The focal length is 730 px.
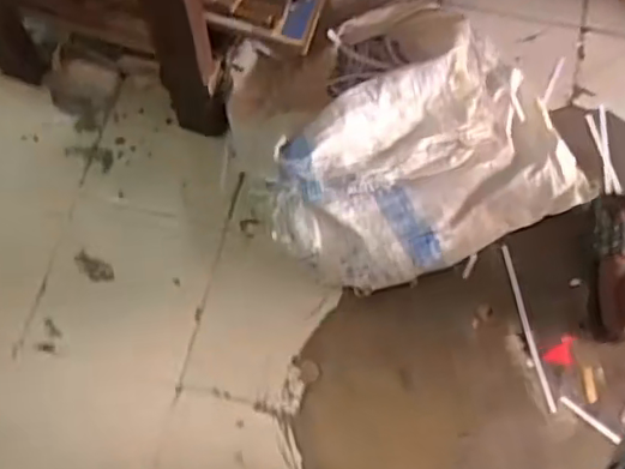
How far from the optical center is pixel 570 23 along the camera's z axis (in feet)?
4.93

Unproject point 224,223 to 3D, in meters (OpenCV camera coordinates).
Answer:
(-0.163, -0.020, 1.355)

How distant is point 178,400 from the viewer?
1.28m

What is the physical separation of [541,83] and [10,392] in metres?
1.16

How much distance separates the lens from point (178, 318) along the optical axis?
4.362 feet

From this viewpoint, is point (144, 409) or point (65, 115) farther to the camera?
point (65, 115)

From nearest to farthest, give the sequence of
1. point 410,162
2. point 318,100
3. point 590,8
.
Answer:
point 410,162
point 318,100
point 590,8

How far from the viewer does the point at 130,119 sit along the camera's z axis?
145.3cm

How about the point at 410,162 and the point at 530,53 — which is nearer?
the point at 410,162

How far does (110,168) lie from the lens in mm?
1434

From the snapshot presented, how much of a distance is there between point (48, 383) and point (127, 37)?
63.0 centimetres

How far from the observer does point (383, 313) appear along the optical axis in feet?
4.28

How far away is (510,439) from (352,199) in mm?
491

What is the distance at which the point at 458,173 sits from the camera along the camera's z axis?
4.218ft

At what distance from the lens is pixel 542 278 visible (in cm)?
133.6

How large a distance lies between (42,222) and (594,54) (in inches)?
45.45

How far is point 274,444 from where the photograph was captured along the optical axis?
1258mm

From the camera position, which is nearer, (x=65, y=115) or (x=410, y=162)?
(x=410, y=162)

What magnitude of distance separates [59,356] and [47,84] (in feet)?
1.85

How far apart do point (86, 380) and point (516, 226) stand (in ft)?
2.70

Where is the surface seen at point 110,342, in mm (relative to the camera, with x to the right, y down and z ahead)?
(-361, 193, 1317)

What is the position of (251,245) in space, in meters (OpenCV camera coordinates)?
(-0.114, 0.020, 1.358)

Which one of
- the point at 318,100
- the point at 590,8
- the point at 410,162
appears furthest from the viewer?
the point at 590,8
